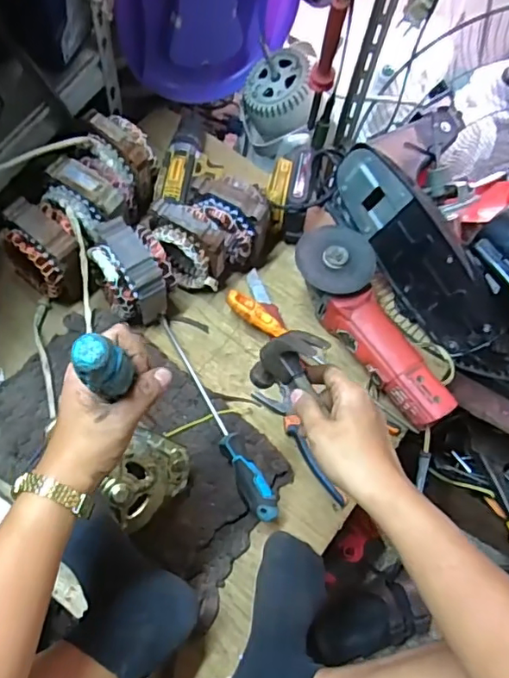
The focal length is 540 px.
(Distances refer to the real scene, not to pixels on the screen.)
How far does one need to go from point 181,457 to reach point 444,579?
327 millimetres

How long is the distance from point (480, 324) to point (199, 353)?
0.354 metres

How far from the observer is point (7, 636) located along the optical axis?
289 mm

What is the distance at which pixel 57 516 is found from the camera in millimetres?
339

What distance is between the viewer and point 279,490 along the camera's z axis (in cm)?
65.8

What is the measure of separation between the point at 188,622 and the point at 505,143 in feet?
2.498

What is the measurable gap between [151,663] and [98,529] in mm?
132

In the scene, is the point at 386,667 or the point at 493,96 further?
the point at 493,96

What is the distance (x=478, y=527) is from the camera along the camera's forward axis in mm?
950

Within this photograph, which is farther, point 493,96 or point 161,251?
point 493,96

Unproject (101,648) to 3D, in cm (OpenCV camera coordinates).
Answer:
(-13.1, 26.4, 42.0)

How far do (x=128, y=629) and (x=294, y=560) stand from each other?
8.28 inches

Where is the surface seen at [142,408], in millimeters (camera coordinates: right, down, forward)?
(-77, 49, 365)

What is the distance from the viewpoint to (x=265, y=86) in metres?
0.887

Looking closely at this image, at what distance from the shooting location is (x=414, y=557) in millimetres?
354

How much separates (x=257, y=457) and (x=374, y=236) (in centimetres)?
33.3

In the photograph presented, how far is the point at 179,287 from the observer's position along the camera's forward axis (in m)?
0.759

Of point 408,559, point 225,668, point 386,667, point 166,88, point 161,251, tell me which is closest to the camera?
point 408,559

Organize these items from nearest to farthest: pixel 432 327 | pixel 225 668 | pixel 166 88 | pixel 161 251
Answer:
pixel 225 668 < pixel 161 251 < pixel 432 327 < pixel 166 88

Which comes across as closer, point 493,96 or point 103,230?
point 103,230

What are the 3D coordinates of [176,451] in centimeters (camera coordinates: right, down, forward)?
(-8.7, 12.6, 58.6)

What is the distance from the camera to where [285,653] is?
1.665ft

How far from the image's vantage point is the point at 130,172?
29.68 inches
